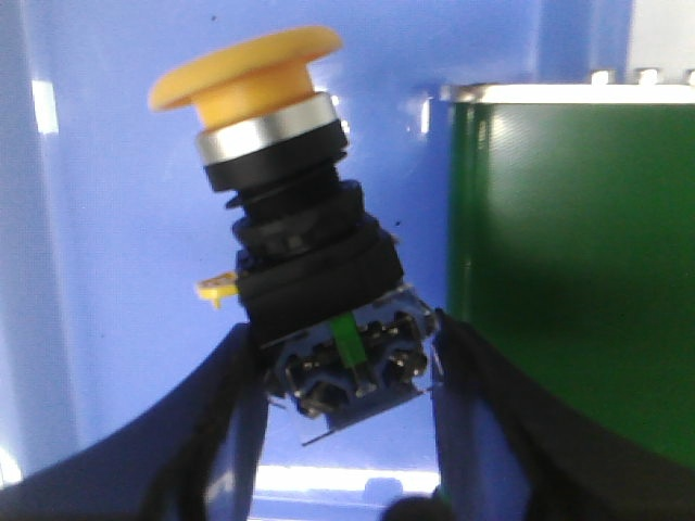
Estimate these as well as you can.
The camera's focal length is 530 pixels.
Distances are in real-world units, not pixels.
Distance of pixel (116, 66) relative to pixel (369, 468)?
Answer:
223 millimetres.
What's the camera depth reading for pixel (16, 391)?
Answer:
264 millimetres.
How far is pixel (540, 18) from where the picture was taken?
Answer:
210 millimetres.
Say how far pixel (137, 485) is from pixel (540, 18).
Answer:
211 millimetres.
Where along the depth axis is pixel (116, 66), counting from the camera?
Answer:
237 millimetres.
Distance from camera to pixel (579, 162): does it exceed 200 millimetres?
Answer:
No.
Pixel (248, 486) is how far from the camera?
Answer:
105 millimetres.
